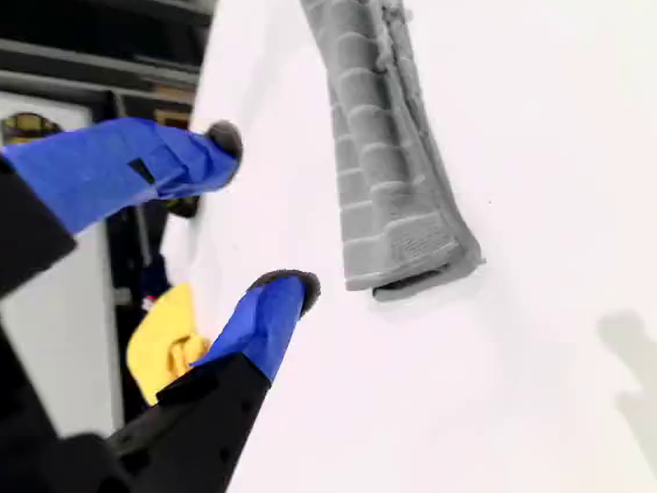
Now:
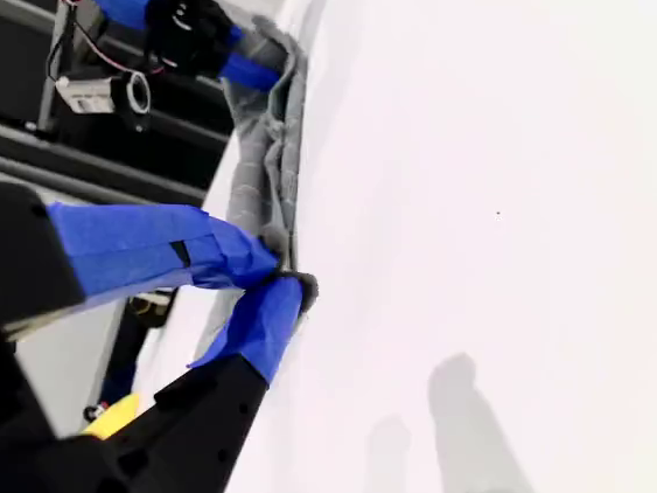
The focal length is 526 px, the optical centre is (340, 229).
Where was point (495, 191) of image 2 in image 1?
out of view
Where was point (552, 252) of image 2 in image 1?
out of view
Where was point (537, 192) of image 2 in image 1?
out of view
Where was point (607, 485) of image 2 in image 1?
out of view
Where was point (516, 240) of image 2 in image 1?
out of view
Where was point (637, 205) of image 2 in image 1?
out of view
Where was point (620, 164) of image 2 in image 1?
out of view
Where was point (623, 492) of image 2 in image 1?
out of view
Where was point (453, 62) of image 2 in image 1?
out of view
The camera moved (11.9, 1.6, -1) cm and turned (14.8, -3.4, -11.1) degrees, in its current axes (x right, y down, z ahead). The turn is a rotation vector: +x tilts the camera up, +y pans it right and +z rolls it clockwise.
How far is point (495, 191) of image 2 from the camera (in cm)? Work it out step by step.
Match in image 1: out of view, so can't triangulate
Depth by eye ≈ 16.7 cm
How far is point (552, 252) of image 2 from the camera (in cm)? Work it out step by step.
Match in image 1: out of view, so can't triangulate
Depth by eye ≈ 14.0 cm
